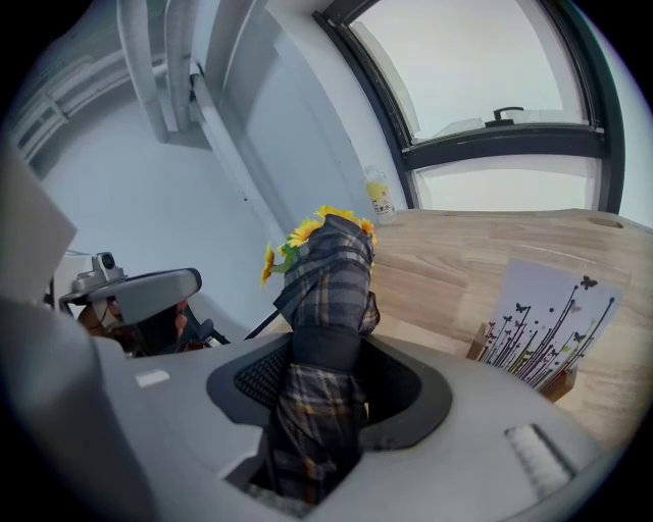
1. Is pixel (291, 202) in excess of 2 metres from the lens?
no
